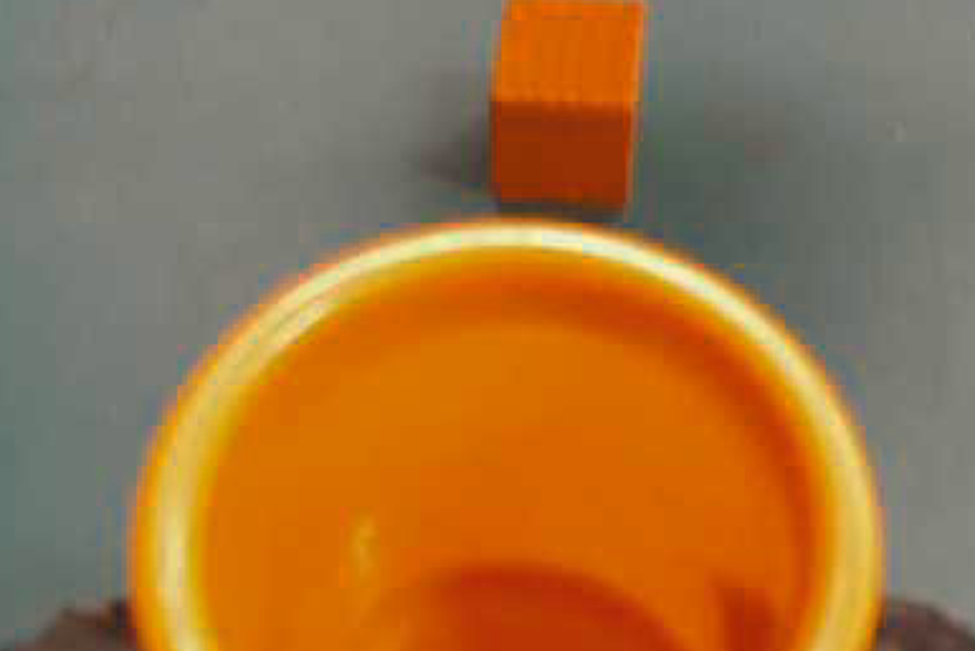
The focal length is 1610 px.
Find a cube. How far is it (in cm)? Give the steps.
Pixel: (566, 94)
Edges: (492, 96), (639, 106)
Span in the image = √((639 - 492)² + (106 - 96)²) = 147 px
Physical span ≈ 2.4 cm
Distance = focal length × physical span / span in the image = 1610 × 2.4 / 147 = 26.3 cm
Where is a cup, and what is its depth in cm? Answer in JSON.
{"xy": [507, 573], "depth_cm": 15.7}
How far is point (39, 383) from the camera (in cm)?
26.6
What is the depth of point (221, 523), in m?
0.12
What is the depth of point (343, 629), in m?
0.15
